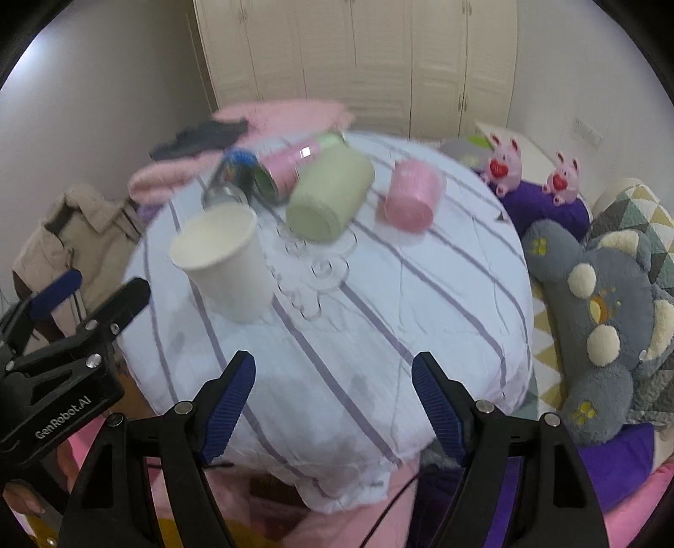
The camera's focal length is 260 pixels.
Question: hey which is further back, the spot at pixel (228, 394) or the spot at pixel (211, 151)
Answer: the spot at pixel (211, 151)

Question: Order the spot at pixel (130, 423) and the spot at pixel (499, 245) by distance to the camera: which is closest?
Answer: the spot at pixel (130, 423)

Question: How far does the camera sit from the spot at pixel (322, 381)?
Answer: 18.6 cm

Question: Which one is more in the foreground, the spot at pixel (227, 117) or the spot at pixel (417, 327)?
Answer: the spot at pixel (417, 327)

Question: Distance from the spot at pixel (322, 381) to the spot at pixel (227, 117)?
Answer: 153.5 cm

